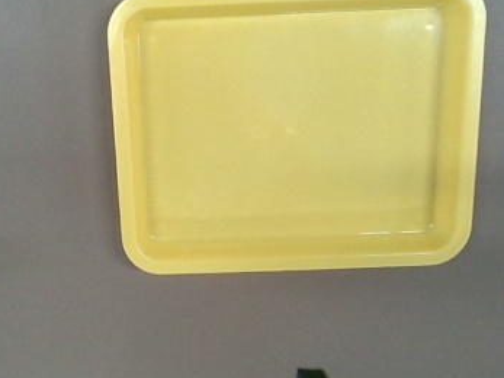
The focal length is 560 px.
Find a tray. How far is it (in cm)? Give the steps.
Pixel: (297, 121)
Endpoints: (115, 133), (478, 119)
Apparent size = √((478 - 115)² + (133 - 119)²) = 363 px
Physical size ≈ 32.9 cm
Depth = focal length · physical size / apparent size = 560 · 32.9 / 363 = 50.8 cm
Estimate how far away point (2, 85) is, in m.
0.54
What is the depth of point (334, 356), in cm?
59.1
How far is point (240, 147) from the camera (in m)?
0.55
